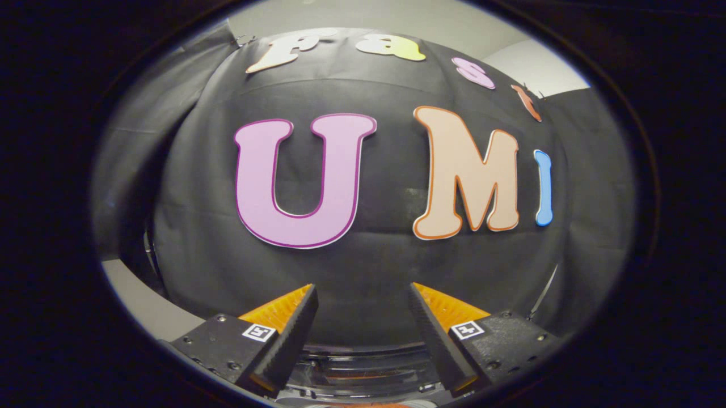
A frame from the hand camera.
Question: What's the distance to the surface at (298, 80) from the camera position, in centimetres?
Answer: 30.5cm, roughly.

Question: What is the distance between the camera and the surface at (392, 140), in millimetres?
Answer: That's 330mm.

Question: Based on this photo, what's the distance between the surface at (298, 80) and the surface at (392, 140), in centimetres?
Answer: ~28.9cm

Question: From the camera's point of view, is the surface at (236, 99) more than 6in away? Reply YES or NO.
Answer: YES

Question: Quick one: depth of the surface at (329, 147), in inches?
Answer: I'd say 12.4in.

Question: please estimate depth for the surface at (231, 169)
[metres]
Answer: The surface at (231, 169) sits about 0.314m away.

